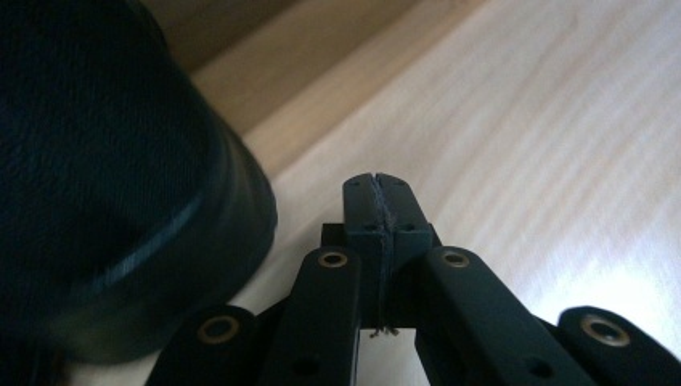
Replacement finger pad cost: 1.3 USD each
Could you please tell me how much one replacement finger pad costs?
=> 1.3 USD
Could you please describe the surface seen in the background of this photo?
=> It is a pale surface with a wood-grain look.
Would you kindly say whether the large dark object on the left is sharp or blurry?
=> Somewhat blurry
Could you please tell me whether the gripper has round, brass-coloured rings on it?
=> Yes, there are brass-coloured rings on the gripper's dark parts.
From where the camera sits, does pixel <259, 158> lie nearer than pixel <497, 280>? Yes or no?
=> no
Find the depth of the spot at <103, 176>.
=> 7.3 centimetres
